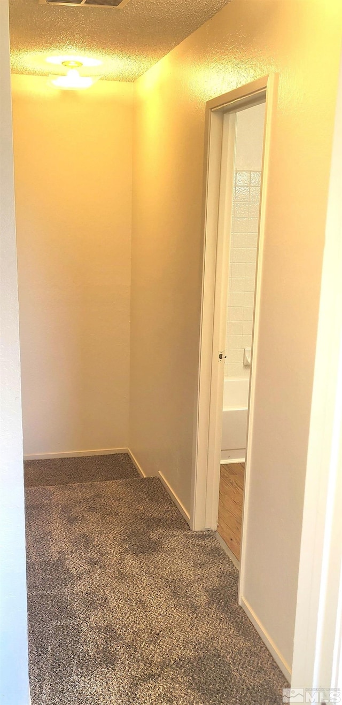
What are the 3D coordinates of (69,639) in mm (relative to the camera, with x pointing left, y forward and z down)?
(398, 2400, 1128)

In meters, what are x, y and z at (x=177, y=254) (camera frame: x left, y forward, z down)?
(-0.04, 3.51, -0.56)

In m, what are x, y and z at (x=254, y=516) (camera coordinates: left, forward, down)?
(-0.34, 2.51, 0.67)

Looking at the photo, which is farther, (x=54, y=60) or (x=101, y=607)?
(x=54, y=60)

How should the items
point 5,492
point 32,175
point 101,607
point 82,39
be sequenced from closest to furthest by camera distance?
1. point 5,492
2. point 101,607
3. point 82,39
4. point 32,175

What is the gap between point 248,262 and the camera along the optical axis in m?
4.82

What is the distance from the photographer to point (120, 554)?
3.03 metres

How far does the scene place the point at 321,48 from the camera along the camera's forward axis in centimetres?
188

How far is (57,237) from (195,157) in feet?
5.81

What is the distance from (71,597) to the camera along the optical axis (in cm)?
267

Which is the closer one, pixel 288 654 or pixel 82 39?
pixel 288 654

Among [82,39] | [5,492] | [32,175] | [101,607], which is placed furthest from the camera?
[32,175]

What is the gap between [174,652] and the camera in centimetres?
235

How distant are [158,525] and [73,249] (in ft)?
7.49

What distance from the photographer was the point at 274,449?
2295 millimetres

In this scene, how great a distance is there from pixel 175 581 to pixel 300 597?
70.5 inches

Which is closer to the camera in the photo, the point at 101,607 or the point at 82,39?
the point at 101,607

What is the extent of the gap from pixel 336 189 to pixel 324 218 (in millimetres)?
845

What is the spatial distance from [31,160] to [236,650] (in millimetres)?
3530

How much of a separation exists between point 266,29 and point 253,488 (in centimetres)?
177

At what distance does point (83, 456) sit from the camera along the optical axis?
5027mm

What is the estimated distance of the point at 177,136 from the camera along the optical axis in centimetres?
344

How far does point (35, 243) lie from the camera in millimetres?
4578
